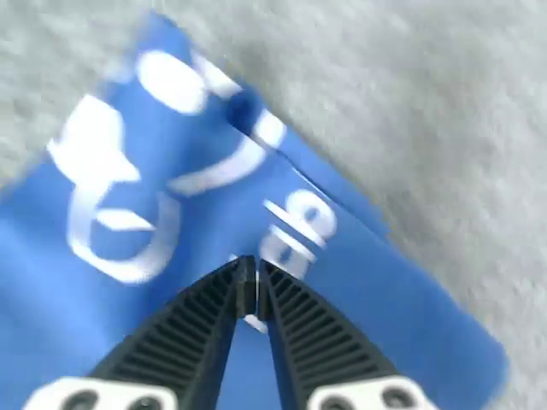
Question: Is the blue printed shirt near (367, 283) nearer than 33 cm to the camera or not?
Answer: yes

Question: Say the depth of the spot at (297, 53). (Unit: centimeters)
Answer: 15.1

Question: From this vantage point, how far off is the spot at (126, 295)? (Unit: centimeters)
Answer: 14.3

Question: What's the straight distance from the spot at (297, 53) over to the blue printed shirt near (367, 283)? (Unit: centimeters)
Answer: 9.7

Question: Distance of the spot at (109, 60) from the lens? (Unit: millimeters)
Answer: 139

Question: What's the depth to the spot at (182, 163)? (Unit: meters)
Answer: 0.146

